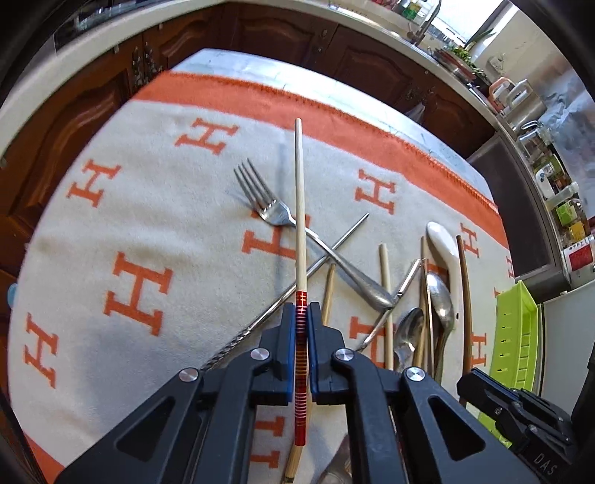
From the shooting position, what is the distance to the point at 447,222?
0.244m

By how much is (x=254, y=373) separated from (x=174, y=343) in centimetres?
7.8

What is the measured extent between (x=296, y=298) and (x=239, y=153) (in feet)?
0.451

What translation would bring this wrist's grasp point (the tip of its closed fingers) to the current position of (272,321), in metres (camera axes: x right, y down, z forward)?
(-0.015, 0.010, 0.012)

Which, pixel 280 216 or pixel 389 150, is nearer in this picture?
pixel 280 216

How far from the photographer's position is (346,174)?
0.211 m

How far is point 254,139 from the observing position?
19.4cm

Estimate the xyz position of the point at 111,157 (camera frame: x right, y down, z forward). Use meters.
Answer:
(-0.169, -0.087, 0.144)

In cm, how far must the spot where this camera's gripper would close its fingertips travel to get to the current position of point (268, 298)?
2.5

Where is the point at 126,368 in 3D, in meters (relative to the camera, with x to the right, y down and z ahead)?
(-0.107, 0.073, 0.101)

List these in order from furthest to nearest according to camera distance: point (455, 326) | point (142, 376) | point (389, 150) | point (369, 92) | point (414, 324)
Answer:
point (369, 92) > point (389, 150) > point (455, 326) > point (414, 324) > point (142, 376)

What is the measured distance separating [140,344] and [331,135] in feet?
0.855

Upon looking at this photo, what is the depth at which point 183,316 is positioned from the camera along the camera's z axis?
127 millimetres

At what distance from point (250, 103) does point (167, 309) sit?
0.734ft

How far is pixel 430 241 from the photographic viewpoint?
218mm

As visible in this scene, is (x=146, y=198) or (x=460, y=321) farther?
(x=460, y=321)

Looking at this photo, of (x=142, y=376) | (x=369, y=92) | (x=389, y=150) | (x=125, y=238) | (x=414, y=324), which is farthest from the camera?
(x=369, y=92)

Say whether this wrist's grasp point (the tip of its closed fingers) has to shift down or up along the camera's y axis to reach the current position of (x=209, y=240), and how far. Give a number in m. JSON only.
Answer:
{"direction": "up", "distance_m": 0.043}

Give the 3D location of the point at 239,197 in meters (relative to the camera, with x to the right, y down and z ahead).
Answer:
(-0.043, -0.042, 0.168)

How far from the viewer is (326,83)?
0.291 m

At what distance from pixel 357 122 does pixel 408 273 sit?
20.1 centimetres

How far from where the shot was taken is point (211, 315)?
13.2 centimetres

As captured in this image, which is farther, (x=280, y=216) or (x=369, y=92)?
(x=369, y=92)

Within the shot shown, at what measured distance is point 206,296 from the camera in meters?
0.136

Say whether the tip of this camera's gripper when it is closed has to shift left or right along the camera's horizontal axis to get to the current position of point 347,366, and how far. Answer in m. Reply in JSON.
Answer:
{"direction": "right", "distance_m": 0.018}

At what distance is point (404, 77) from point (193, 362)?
89.1cm

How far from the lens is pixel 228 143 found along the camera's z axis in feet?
0.604
